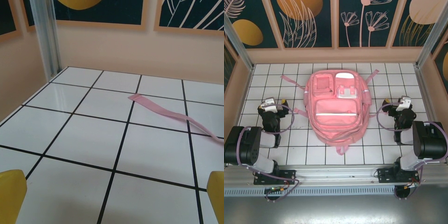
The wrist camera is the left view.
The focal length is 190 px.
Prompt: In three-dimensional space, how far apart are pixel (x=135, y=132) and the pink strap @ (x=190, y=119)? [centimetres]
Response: 10.3 cm

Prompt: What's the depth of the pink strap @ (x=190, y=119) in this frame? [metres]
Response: 0.316 m

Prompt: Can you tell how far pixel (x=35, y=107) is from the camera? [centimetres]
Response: 34.7 cm

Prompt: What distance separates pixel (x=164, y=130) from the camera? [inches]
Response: 11.6 in

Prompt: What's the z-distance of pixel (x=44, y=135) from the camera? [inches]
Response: 11.1 in

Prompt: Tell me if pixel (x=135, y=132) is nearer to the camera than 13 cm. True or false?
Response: false

